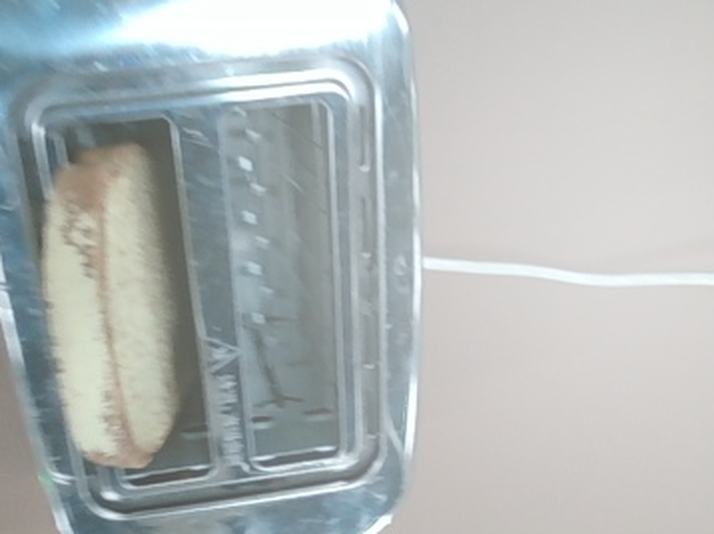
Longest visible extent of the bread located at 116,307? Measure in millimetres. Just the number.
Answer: 106
